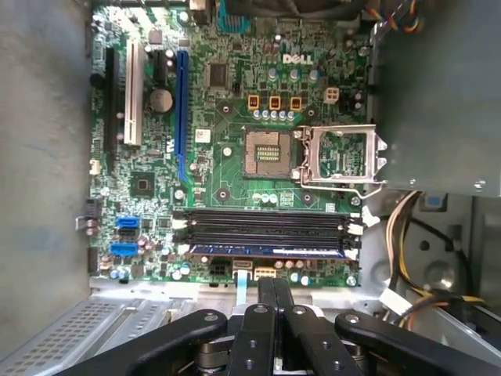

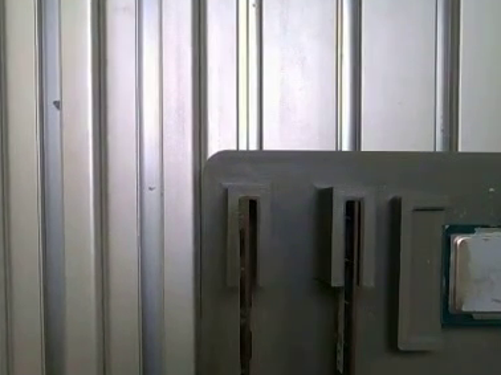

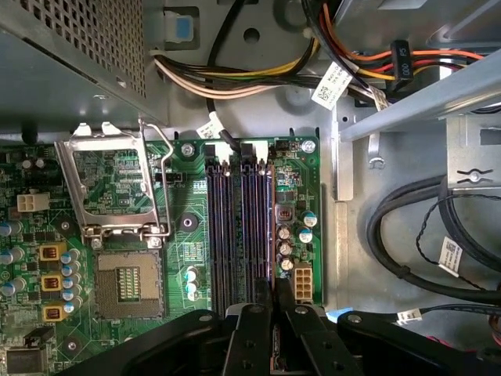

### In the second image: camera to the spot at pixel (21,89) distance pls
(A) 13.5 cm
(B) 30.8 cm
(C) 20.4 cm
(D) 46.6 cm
C

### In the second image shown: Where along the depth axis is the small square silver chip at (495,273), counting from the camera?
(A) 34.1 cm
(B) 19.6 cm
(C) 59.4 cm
B

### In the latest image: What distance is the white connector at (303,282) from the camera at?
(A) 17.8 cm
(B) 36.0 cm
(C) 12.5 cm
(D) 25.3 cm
A

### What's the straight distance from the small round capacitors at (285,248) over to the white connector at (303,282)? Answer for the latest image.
2.2 cm

